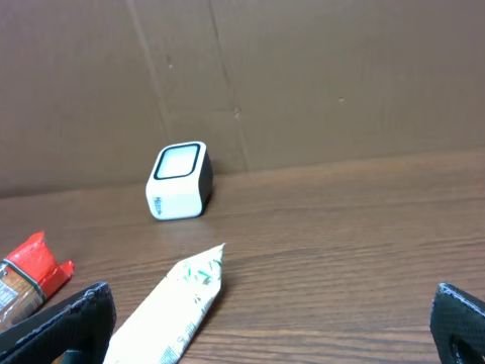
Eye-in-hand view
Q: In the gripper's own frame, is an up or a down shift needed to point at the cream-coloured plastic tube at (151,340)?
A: Down.
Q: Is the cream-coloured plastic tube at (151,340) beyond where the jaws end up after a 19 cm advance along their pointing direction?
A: No.
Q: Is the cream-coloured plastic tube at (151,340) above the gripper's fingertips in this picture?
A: No.
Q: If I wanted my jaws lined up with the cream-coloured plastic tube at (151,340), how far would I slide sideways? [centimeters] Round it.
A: Left 10 cm.
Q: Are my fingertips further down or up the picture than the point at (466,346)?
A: Up.
